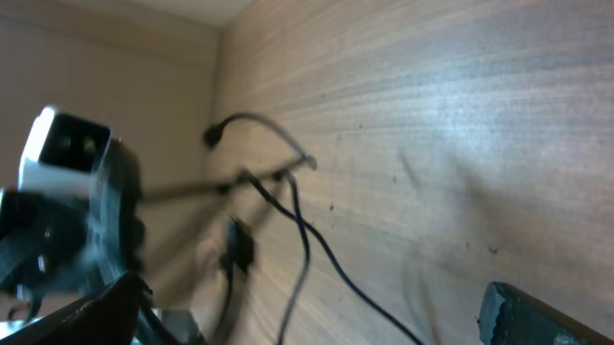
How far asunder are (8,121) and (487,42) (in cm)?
95.1

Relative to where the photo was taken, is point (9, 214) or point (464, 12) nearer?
point (9, 214)

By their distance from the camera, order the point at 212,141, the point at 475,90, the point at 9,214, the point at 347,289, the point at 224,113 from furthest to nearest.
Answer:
the point at 212,141 > the point at 224,113 > the point at 347,289 > the point at 475,90 > the point at 9,214

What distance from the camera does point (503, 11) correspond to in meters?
0.288

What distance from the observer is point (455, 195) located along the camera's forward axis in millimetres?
316

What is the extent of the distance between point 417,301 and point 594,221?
169 millimetres

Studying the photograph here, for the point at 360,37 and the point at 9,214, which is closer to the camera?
the point at 9,214

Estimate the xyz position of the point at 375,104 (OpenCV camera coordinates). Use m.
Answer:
(0.080, -0.078, 0.415)

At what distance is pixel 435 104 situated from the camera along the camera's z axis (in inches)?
13.45

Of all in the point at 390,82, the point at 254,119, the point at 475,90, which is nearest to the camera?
the point at 475,90

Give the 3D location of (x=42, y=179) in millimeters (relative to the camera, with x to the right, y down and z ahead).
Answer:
(-185, 5, 255)

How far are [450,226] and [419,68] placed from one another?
0.159 meters

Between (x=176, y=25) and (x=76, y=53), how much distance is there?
0.793ft

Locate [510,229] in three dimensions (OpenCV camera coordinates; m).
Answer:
(0.155, 0.043, 0.272)

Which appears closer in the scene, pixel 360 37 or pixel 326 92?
pixel 360 37

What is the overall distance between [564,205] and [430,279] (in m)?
0.133

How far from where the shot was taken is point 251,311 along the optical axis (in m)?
0.671

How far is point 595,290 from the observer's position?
0.223 m

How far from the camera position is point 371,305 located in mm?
399

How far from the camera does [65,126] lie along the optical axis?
0.262 meters

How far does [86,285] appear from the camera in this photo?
22.8 cm

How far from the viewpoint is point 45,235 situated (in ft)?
0.766

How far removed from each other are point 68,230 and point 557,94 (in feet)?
1.125
